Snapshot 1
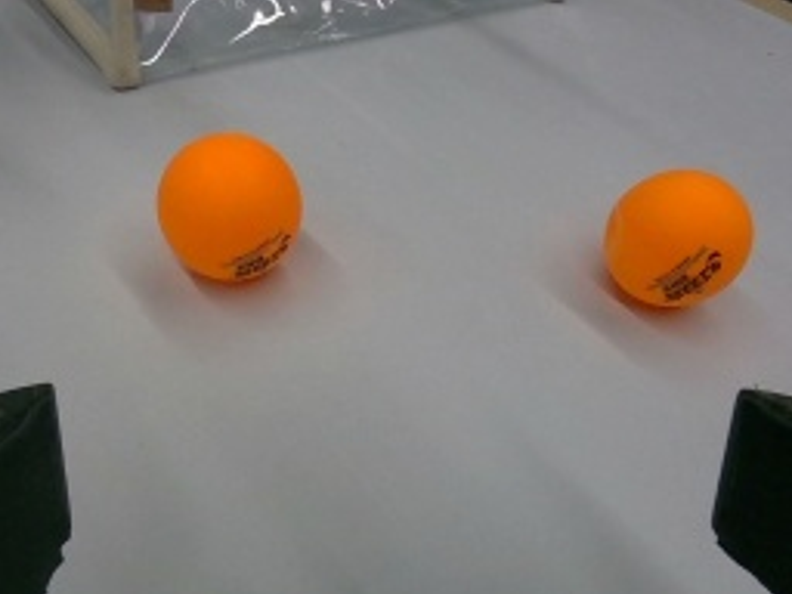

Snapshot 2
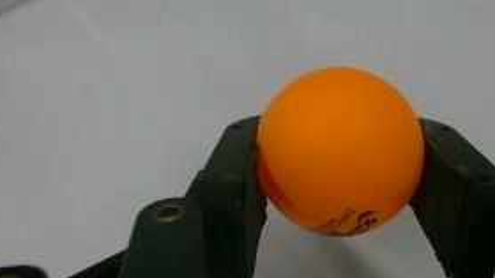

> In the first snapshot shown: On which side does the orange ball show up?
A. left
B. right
A
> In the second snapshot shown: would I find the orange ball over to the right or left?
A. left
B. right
B
